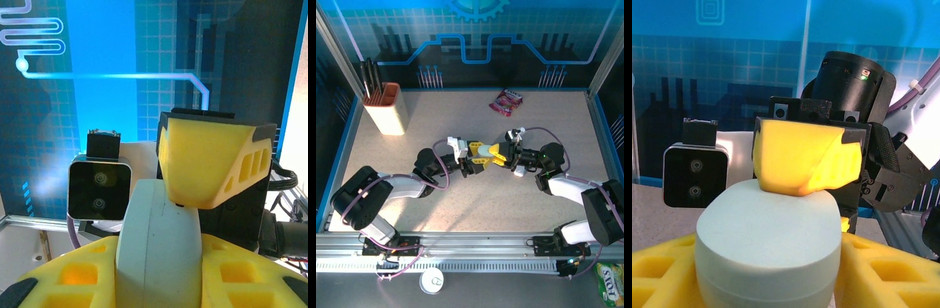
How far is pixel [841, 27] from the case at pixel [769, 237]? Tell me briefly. About 63.8 cm apart.
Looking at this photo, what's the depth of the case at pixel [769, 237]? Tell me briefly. Roughly 6.0 cm.
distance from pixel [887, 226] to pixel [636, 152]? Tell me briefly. roughly 72.7 cm
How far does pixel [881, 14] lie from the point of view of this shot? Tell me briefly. About 58.1 cm from the camera.
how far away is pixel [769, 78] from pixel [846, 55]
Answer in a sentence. That's roughly 45.3 cm.
